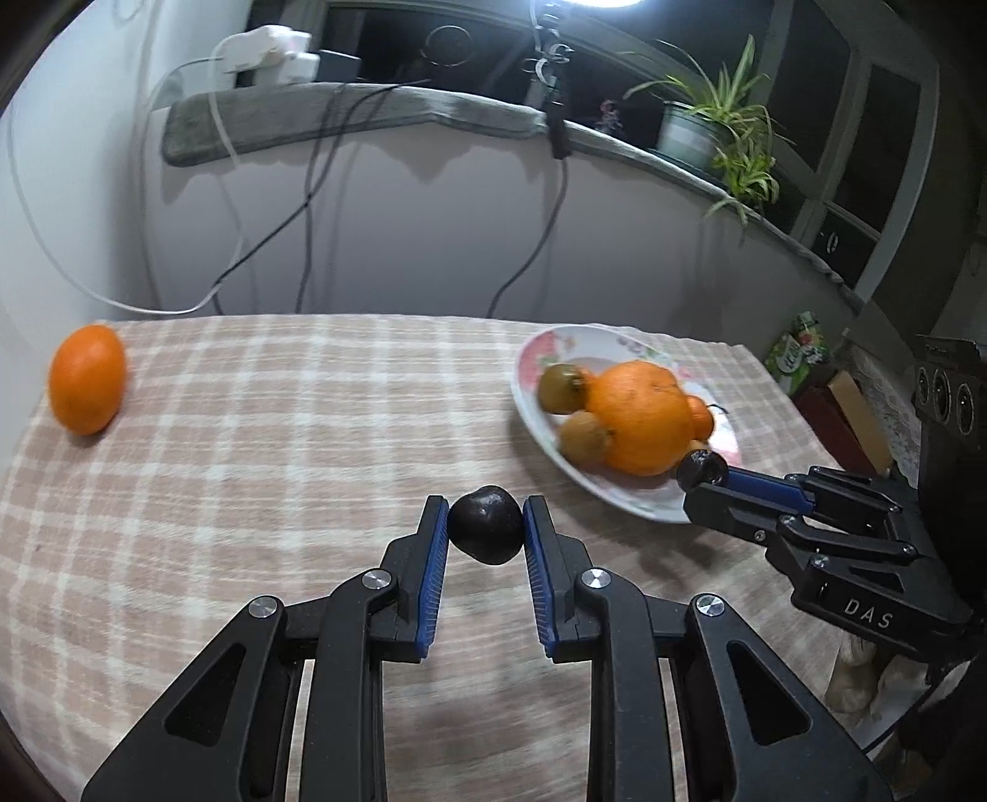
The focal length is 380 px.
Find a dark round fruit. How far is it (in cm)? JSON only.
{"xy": [486, 523], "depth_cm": 11.0}
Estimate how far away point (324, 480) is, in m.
0.184
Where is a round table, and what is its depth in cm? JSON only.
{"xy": [278, 432], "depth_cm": 19.6}
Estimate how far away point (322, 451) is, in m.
0.196
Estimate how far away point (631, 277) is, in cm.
51.3
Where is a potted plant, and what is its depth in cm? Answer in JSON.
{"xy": [710, 124], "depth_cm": 37.3}
